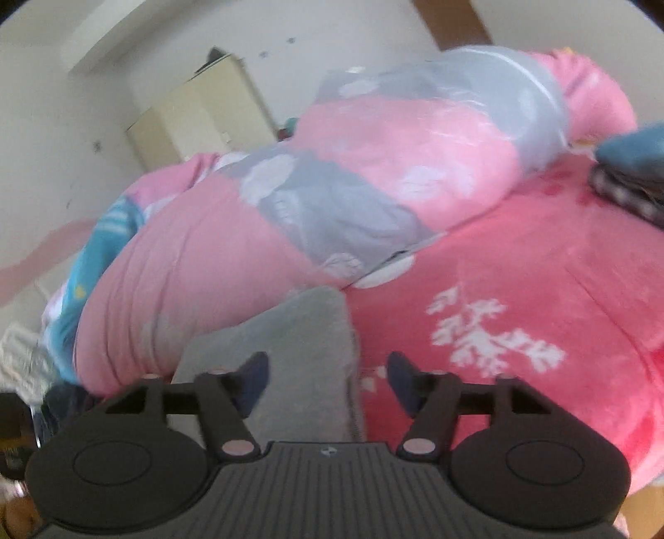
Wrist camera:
Is it the case that the blanket @ (518, 299) lies farther from the camera than point (544, 223)? True or false?
Answer:
False
Camera-to-point (333, 193) range?
Answer:
15.8 inches
Which would the camera see as farther away: point (297, 519) or the cream cabinet @ (199, 111)?
Answer:
The cream cabinet @ (199, 111)
Range to point (559, 211)?
Answer:
13.7 inches
how far is it the cream cabinet @ (199, 111) to point (544, 223)
Answer:
94.0 inches
distance from the blanket @ (518, 299) to point (297, 519)?
Answer:
11.4 inches
How far back is point (469, 217) relative to point (291, 426), as seen by the camera?
Answer:
9.8 inches
Is point (237, 271) in excess of 8 inches from the lens? True or false?
Answer:
True
